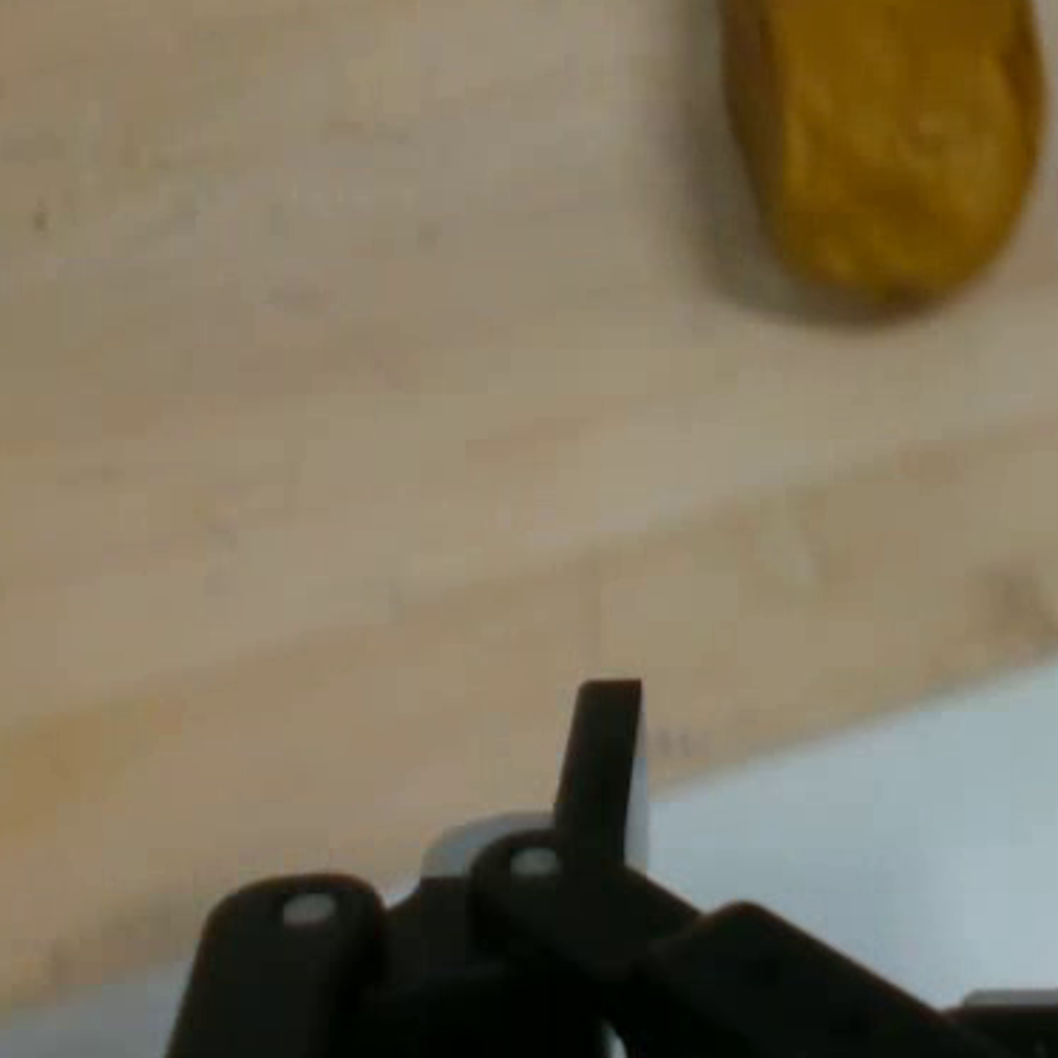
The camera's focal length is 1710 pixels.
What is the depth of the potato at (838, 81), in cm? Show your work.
Actual span ≈ 5.9 cm
Endpoints: (725, 87), (1043, 71)
Span in pixels = √((1043 - 725)² + (87 - 71)²) = 318 px
Depth = focal length · actual span / span in pixels = 1710 · 5.9 / 318 = 31.7 cm
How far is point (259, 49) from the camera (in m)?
0.339
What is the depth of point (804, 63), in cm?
30.6
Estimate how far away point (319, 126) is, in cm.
33.4
